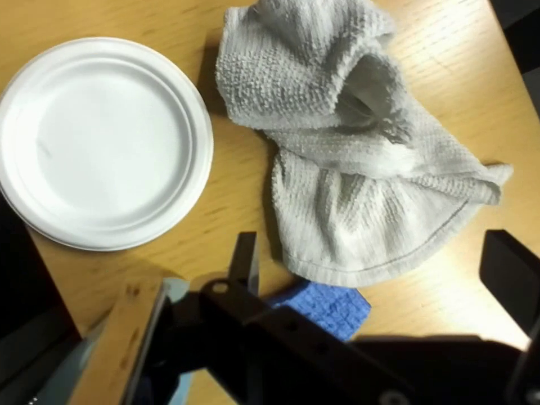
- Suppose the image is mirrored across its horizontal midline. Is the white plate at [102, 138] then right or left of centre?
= left
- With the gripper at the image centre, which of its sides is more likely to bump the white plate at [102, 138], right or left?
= left
